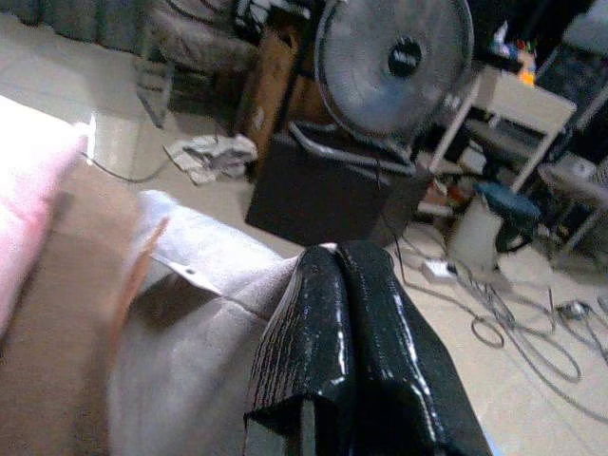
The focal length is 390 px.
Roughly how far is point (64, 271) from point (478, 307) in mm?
1292

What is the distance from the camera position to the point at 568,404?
3.532 ft

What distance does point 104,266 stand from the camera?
0.361 m

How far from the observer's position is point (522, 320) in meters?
1.360

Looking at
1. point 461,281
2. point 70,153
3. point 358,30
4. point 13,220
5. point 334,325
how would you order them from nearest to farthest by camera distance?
point 334,325
point 13,220
point 70,153
point 358,30
point 461,281

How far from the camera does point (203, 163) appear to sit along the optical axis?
4.674ft

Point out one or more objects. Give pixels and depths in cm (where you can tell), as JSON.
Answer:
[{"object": "small white tag", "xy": [194, 276]}, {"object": "round fan", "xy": [393, 67], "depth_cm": 104.1}]

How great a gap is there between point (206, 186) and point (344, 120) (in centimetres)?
54.7

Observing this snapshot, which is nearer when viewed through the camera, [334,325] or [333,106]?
[334,325]

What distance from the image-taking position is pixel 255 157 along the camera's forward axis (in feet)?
4.858

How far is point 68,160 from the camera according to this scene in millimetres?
312

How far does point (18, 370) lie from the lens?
24.8cm

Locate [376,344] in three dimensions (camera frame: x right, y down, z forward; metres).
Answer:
(0.011, 0.018, 0.060)

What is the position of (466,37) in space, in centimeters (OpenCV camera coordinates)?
(44.7, -53.8, 108.8)

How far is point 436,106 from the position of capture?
3.859ft

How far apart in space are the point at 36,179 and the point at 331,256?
245 millimetres

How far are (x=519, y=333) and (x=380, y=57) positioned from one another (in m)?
0.978

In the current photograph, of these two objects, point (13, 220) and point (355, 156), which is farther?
point (355, 156)
